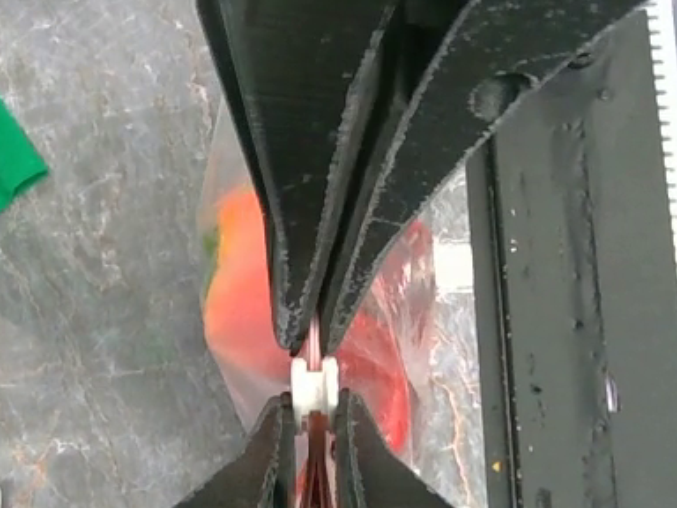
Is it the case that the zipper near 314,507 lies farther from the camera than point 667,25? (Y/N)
N
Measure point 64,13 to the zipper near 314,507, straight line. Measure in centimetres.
48.9 cm or so.
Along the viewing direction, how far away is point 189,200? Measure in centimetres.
Roughly 48.3 cm from the viewpoint.
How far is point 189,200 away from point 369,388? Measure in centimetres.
It comes to 33.8 cm.
